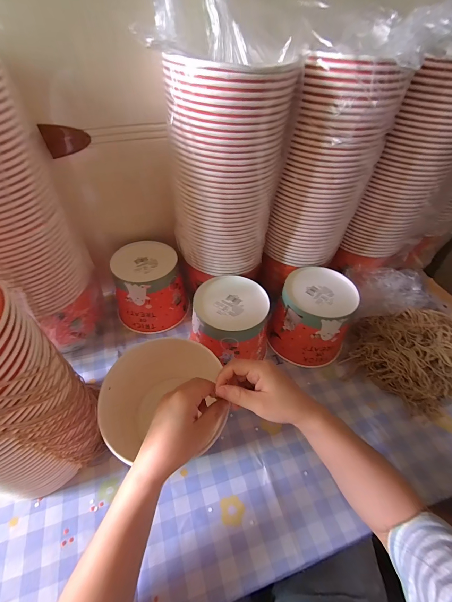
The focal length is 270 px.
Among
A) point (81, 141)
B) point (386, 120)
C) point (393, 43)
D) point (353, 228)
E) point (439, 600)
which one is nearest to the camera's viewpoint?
point (439, 600)

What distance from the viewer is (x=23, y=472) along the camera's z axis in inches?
11.73

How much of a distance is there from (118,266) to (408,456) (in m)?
0.60

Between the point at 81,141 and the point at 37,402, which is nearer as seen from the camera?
the point at 37,402

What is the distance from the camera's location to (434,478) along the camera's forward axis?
0.42 meters

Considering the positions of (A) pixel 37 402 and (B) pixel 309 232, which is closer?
(A) pixel 37 402

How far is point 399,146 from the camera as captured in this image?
437 millimetres

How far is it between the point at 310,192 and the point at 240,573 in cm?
53.7

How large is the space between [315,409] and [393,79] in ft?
1.31

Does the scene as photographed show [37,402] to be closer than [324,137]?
Yes

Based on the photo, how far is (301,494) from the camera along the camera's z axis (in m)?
0.39

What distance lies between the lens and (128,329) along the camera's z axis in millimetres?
567

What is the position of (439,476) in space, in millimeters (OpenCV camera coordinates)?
(333, 276, 418)

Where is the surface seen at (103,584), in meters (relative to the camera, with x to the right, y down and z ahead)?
(-0.110, 0.254, 0.228)

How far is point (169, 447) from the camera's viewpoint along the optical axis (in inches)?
10.09

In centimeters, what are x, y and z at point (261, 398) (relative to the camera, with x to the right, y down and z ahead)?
(3.8, 10.7, 28.9)

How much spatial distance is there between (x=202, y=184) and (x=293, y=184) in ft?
0.50

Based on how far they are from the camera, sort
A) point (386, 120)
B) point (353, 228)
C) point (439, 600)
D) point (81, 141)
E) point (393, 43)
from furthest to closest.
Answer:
point (353, 228)
point (81, 141)
point (386, 120)
point (393, 43)
point (439, 600)

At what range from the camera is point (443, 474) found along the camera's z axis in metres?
0.42

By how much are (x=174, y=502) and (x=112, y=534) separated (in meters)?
0.16

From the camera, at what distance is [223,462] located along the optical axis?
1.339ft

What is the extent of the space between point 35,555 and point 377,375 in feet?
1.94

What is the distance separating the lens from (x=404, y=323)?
537mm
